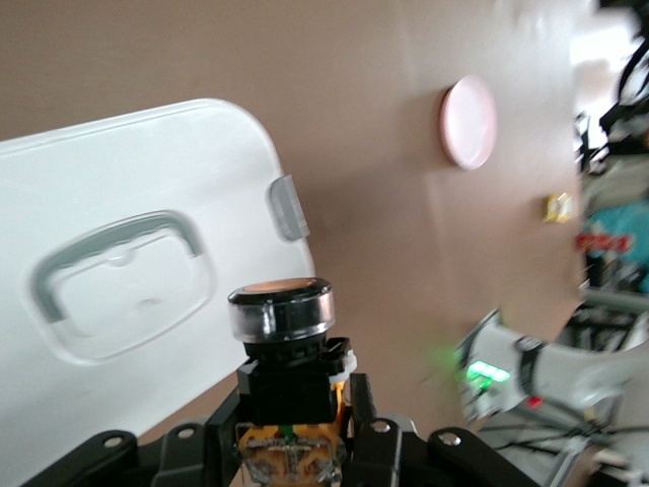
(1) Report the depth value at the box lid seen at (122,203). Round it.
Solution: About 29 centimetres.
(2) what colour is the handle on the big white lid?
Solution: the handle is grey.
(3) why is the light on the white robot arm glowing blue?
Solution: the glowing light on the white arm is actually green, not blue.
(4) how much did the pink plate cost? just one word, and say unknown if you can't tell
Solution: unknown
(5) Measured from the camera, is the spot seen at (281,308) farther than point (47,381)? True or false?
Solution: False.
